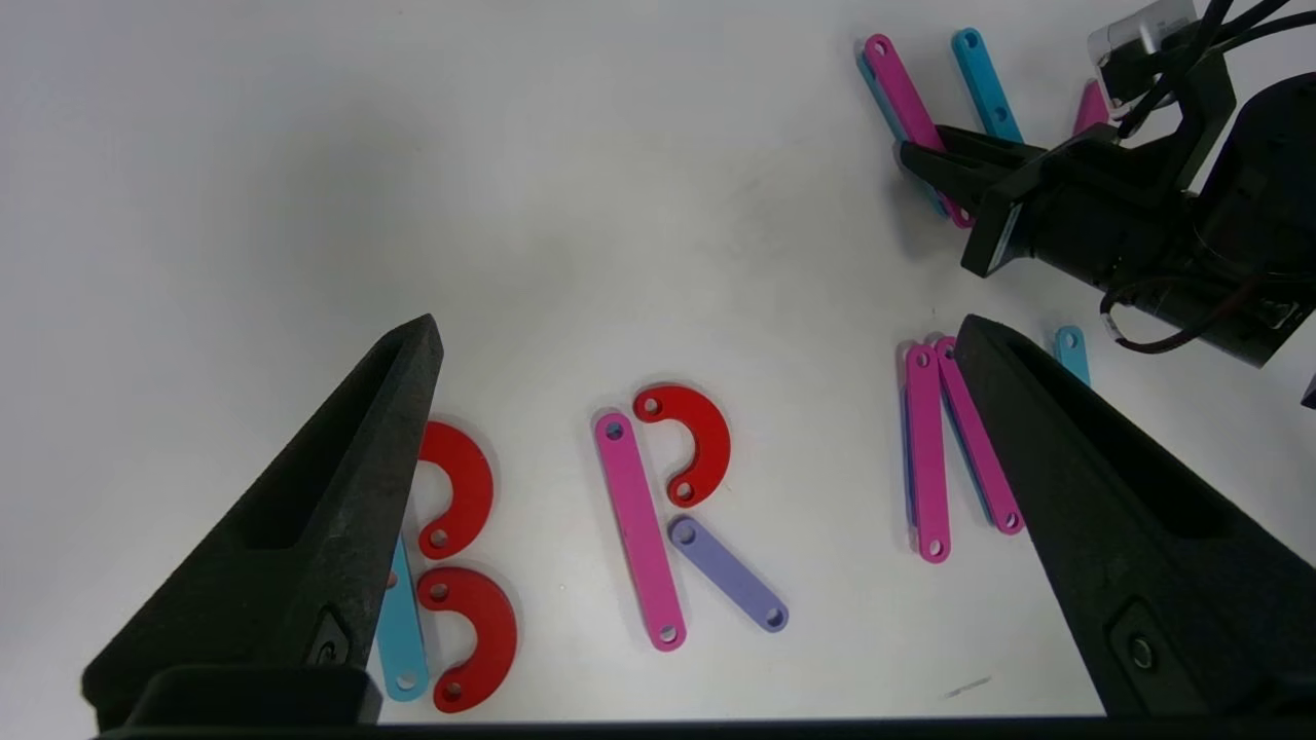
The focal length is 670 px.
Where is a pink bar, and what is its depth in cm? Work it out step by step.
Location: (614, 435)
Edges: (608, 413), (672, 649)
Size in the image = sqrt((672 - 608)**2 + (649 - 413)**2) = 245 px
True size ~ 13.3 cm
Depth = focal length * true size / size in the image = 670 * 13.3 / 245 = 36.4 cm
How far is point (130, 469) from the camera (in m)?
0.31
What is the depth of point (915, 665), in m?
0.40
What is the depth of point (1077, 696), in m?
0.42
